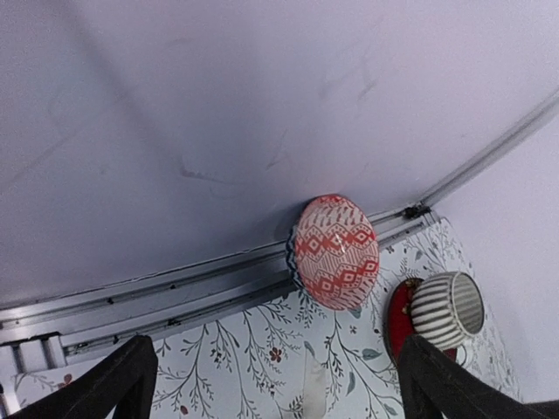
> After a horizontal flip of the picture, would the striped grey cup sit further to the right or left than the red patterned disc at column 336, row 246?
left
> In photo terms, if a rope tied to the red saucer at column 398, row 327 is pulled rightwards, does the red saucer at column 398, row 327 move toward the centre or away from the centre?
away from the centre
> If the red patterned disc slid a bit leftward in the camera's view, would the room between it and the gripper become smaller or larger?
smaller
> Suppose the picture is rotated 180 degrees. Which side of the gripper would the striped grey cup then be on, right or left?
left
